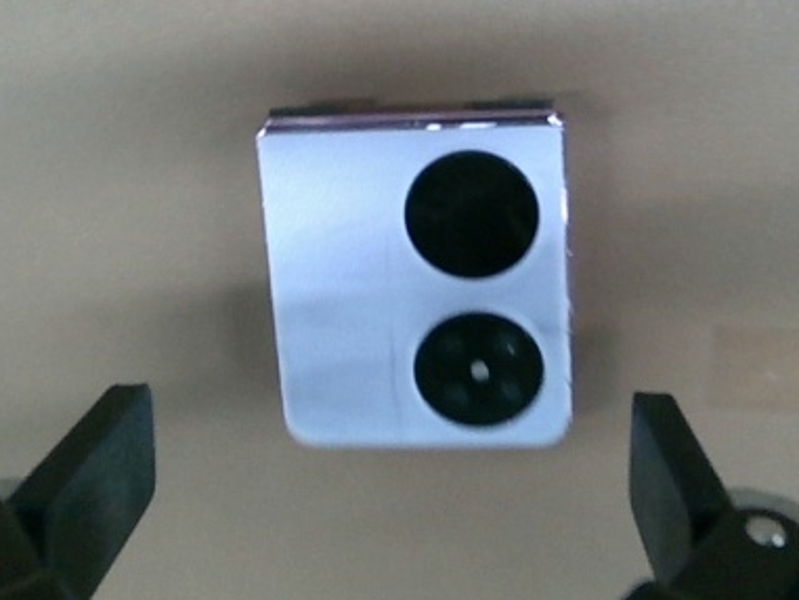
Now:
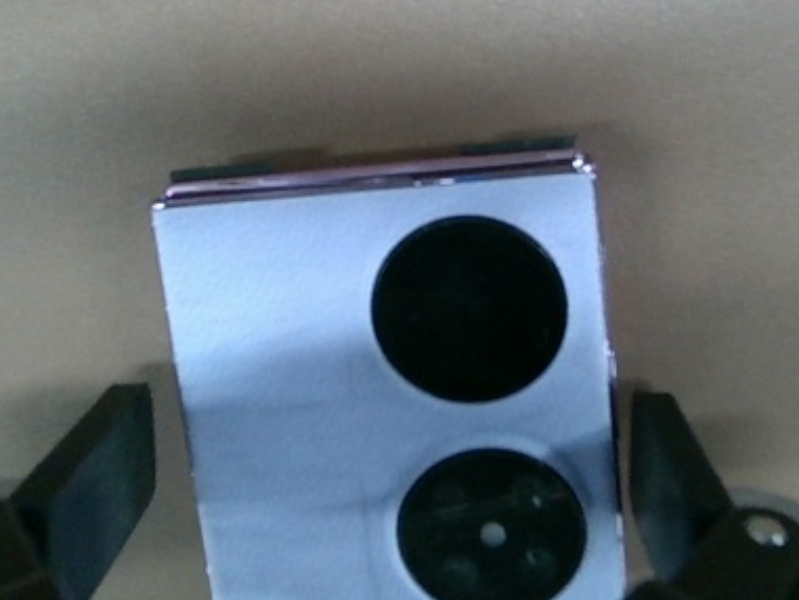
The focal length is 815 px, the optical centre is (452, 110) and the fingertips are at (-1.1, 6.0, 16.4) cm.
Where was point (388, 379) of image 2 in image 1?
[413, 260]
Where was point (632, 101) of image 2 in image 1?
[597, 76]
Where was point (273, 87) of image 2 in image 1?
[342, 53]
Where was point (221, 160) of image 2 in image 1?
[303, 103]
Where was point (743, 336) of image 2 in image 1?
[668, 250]
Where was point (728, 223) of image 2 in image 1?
[662, 168]
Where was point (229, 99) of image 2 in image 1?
[310, 61]
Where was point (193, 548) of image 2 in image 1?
[271, 371]
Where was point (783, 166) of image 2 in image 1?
[708, 130]
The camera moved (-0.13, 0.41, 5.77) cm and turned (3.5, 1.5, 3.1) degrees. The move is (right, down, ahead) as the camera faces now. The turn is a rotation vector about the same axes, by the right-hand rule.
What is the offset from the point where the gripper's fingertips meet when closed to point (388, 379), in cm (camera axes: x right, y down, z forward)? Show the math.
Same point in image 1: (413, 260)
Lens distortion: small
With the camera's turn undone = (413, 260) rotated by (-3.5, -1.5, -3.1) degrees = (401, 315)
Disparity in y = 315 - 379 = -64 px
Pixels from centre = 315 - 110 = 205 px
Depth = (focal length * move down - pixels from centre * move ahead) / disparity = (815 * 0.41 - 205 * 5.77) / (-64) = (334.15 - 1182.85) / (-64) = -848.7 / (-64) = 13.3 cm
Right of the camera = (x - centre x) * depth / focal length = (388 - 452) * 13.3 / 815 = -1.0 cm
Down from the camera = (y - centre y) * depth / focal length = (379 - 110) * 13.3 / 815 = 4.4 cm
From the fingertips = (right, down, depth) - fingertips = (-1.0, 4.4, 13.3) - (-1.1, 6.0, 16.4) = (0.1, -1.6, -3.1) cm
Between the fingers? no
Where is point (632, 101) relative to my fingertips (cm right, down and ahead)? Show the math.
Same point in image 1: (597, 76)
Lens distortion: small
With the camera's turn undone = (597, 76) rotated by (-3.5, -1.5, -3.1) degrees = (574, 119)
Disparity in x = 574 - 632 = -58 px
Pixels from centre = 574 - 452 = 122 px
Depth = (focal length * move right - pixels from centre * move ahead) / disparity = (815 * (-0.13) - 122 * 5.77) / (-58) = (-105.95 - 703.94) / (-58) = -809.89 / (-58) = 14.0 cm
Right of the camera = (x - centre x) * depth / focal length = (632 - 452) * 14.0 / 815 = 3.1 cm
Down from the camera = (y - centre y) * depth / focal length = (101 - 110) * 14.0 / 815 = -0.2 cm
From the fingertips = (right, down, depth) - fingertips = (3.1, -0.2, 14.0) - (-1.1, 6.0, 16.4) = (4.2, -6.2, -2.4) cm
Between the fingers? no
